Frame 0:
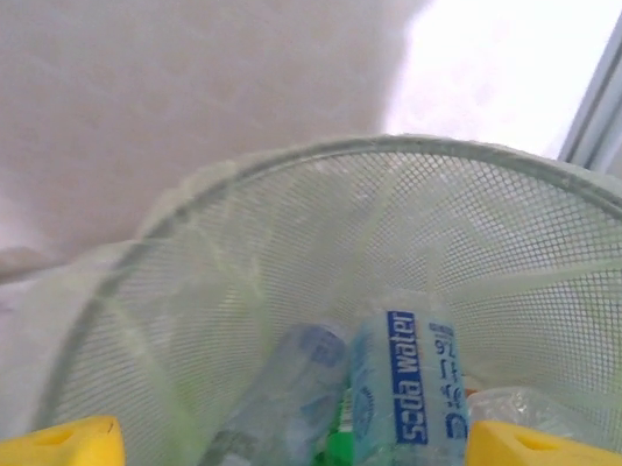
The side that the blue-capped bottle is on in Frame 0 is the right.
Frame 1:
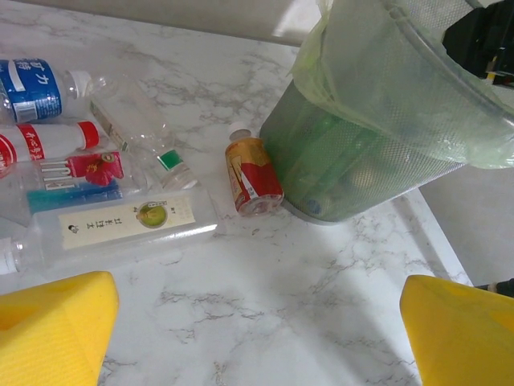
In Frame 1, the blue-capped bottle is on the left.
